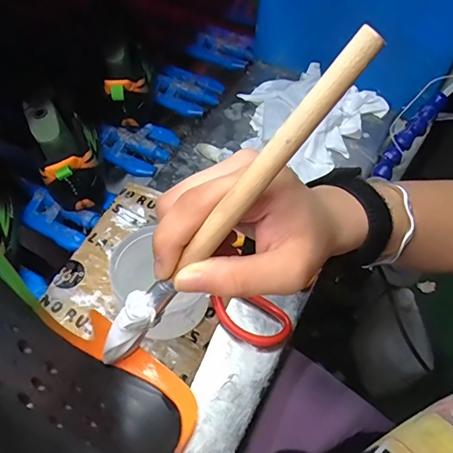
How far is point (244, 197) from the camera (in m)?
0.179
